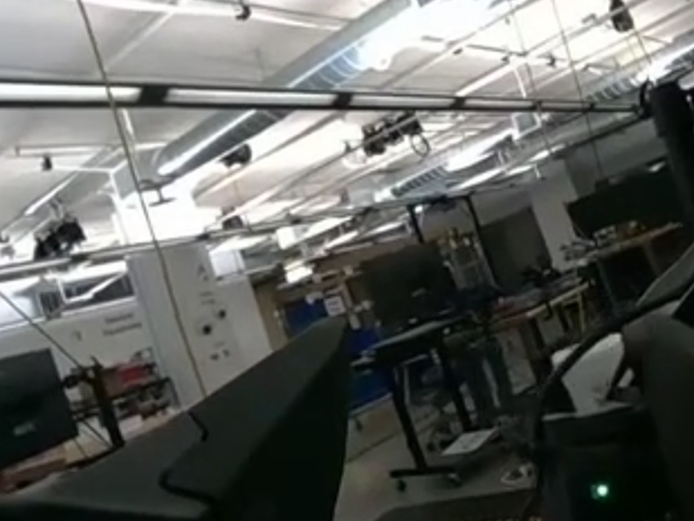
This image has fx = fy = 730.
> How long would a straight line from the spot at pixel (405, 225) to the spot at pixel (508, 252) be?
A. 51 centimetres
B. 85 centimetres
B
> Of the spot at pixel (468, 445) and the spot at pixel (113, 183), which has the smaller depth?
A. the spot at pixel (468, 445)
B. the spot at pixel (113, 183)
A
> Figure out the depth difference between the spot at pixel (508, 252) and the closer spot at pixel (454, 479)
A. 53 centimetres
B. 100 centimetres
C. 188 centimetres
B
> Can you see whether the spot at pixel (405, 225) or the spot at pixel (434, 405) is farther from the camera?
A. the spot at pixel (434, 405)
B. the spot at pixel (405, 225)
B
